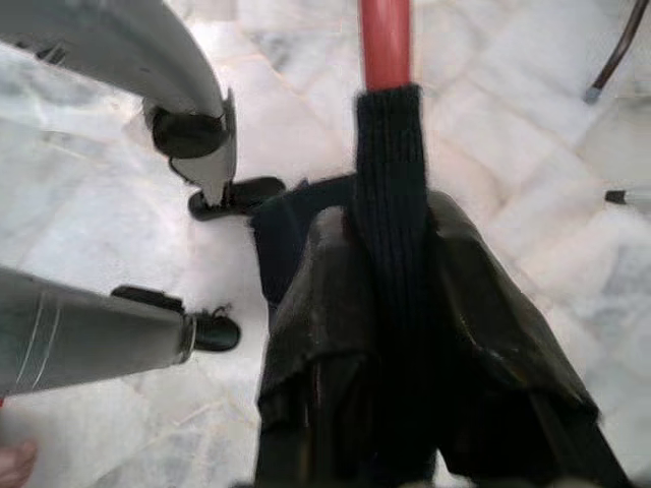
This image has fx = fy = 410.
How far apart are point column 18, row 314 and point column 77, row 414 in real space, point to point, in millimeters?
598 mm
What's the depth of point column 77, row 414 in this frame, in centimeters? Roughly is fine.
73 cm
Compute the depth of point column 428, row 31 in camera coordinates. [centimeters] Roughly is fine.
84 cm
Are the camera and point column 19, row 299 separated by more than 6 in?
yes
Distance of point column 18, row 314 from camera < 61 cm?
yes
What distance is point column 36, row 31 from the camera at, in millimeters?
237 mm
